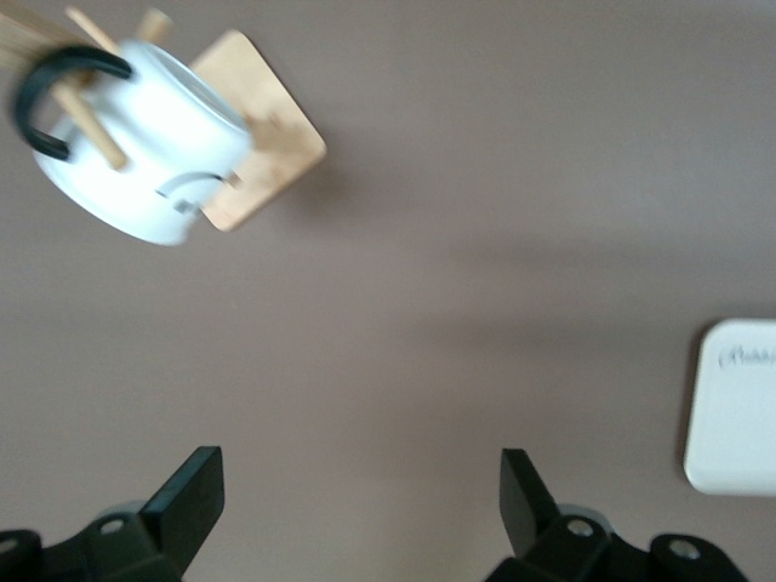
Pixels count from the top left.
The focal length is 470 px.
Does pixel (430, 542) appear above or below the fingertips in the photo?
Below

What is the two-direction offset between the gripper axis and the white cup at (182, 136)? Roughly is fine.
Left: 11 cm, up: 14 cm

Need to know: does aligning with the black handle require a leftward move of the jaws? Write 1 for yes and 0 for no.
1

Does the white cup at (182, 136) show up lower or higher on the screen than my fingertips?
Higher

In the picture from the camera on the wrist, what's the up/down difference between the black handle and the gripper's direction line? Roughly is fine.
Up: 17 cm

